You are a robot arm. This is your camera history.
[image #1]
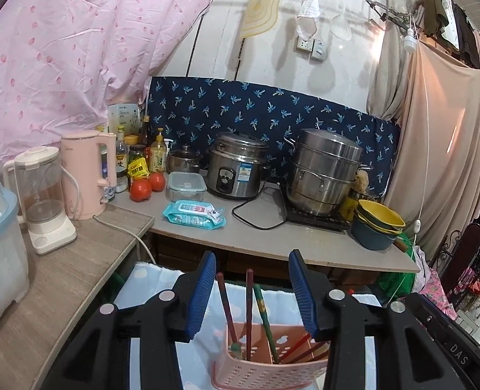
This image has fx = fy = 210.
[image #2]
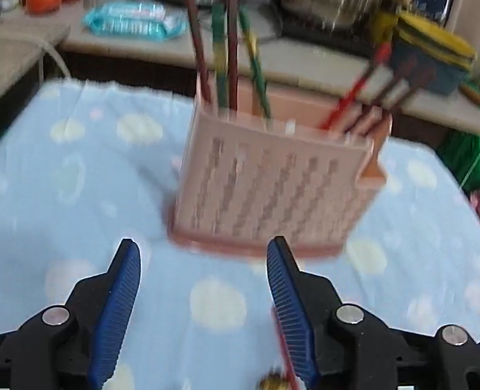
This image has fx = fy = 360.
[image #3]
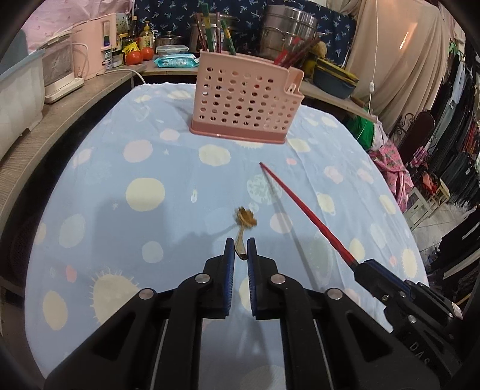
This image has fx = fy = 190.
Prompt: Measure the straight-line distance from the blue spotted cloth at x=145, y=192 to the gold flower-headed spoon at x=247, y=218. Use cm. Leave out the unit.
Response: 13.2

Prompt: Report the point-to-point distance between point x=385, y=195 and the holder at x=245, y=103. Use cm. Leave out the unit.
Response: 36.0

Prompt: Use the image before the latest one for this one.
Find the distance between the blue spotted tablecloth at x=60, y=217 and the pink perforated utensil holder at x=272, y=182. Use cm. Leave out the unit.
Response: 20.0

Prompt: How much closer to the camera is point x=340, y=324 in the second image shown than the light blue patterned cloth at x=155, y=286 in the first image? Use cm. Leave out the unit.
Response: 33.4

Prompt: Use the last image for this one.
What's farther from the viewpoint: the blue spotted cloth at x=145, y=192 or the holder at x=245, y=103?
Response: holder

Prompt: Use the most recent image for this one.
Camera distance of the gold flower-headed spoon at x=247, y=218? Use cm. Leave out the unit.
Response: 21.6

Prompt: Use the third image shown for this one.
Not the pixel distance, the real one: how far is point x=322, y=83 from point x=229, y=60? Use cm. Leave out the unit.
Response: 72.0

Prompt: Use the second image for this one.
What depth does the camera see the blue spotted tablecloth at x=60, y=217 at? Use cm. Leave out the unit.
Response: 31.5

